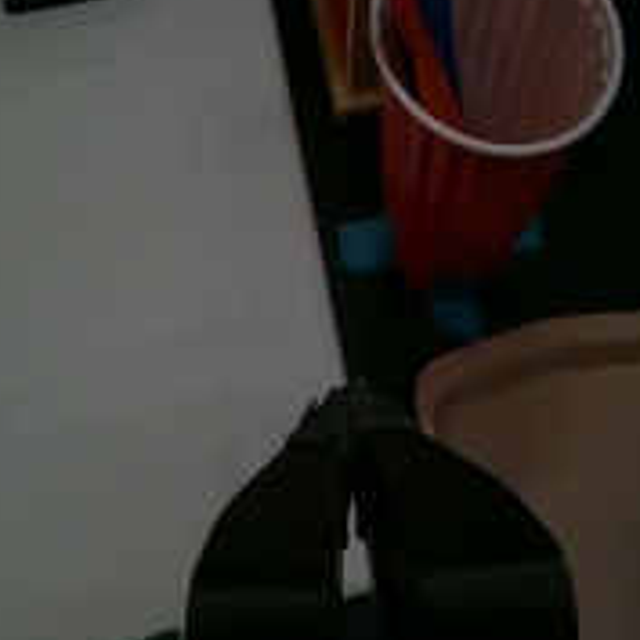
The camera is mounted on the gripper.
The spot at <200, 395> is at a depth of 10.5 inches.
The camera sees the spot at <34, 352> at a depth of 10.9 inches.
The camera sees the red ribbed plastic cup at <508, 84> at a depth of 10.7 inches.
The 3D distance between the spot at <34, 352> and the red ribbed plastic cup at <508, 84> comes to 9.8 inches.
